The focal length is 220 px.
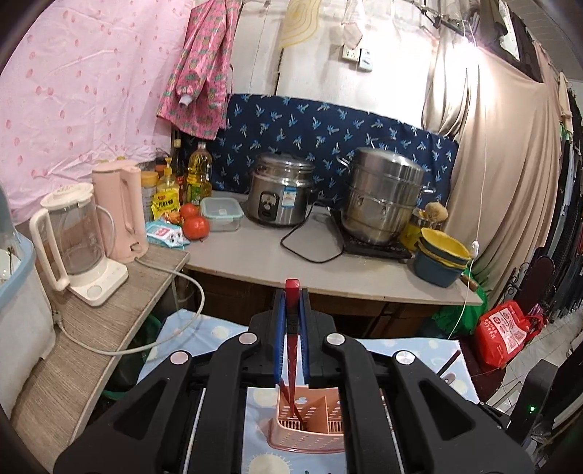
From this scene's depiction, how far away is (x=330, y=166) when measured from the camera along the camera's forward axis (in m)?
1.027

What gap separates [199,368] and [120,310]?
421 millimetres

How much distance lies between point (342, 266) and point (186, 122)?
88.7 cm

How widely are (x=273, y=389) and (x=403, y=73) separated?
1.418 meters

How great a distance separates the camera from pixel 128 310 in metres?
0.343

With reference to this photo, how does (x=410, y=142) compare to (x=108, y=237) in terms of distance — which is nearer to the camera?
(x=108, y=237)

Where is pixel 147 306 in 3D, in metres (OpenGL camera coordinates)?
(-0.293, -0.142, -0.372)

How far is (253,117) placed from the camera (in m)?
0.926

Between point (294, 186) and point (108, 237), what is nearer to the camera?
point (108, 237)

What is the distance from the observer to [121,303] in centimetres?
35.1

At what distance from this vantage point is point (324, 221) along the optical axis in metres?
1.013

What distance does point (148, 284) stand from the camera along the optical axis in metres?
0.423

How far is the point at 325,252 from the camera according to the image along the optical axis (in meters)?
0.760

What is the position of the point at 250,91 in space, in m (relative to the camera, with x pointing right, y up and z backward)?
(-0.209, 0.736, -0.951)

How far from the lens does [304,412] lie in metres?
0.250

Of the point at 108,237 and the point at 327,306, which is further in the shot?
the point at 327,306

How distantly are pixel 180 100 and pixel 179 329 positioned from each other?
802mm
